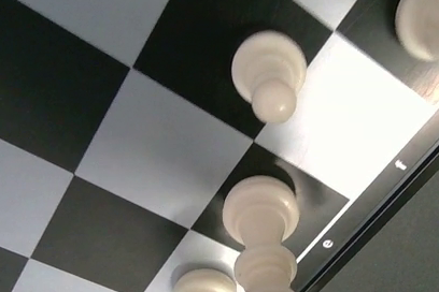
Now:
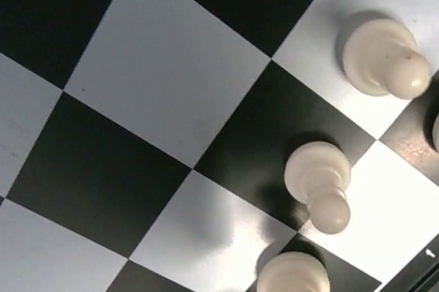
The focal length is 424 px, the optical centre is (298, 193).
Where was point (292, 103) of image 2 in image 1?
out of view
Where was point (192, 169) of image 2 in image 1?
[130, 68]
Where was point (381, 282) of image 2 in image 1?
[349, 199]
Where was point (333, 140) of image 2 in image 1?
[283, 29]
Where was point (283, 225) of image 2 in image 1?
[238, 133]
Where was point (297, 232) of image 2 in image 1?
[254, 141]
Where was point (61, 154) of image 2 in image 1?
out of view
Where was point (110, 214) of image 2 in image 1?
[47, 122]
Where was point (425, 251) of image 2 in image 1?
[395, 163]
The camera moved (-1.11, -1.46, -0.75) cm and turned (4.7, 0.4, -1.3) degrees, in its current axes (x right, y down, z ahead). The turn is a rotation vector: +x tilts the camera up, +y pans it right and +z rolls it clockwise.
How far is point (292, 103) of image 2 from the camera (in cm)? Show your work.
Match in image 1: out of view, so can't triangulate
Depth by eye ≈ 9.5 cm
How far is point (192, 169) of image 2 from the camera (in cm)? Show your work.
Match in image 1: (130, 68)
Lens distortion: small
Without the rotation = (130, 68) rotated by (-4.7, -0.4, 1.3) degrees = (133, 101)
Parallax in y = 101 - 169 = -68 px
Pixels from centre = 101 - 193 = -92 px
Depth = (focal length * move down - pixels from centre * move ahead) / parallax = (424 * (-1.46) - (-92) * (-0.75)) / (-68) = (-619.04 - 69) / (-68) = -688.04 / (-68) = 10.1 cm
